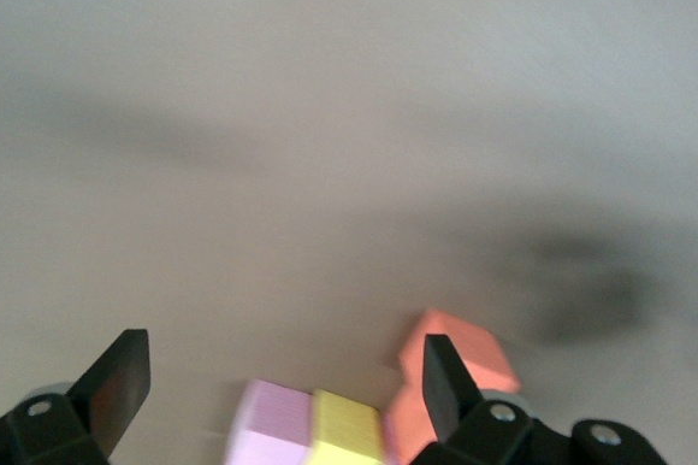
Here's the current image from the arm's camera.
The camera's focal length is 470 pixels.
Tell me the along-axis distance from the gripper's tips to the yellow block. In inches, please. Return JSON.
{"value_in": 9.6}
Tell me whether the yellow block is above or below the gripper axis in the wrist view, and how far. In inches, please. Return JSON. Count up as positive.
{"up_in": -7.2}
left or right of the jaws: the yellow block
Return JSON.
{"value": "right"}
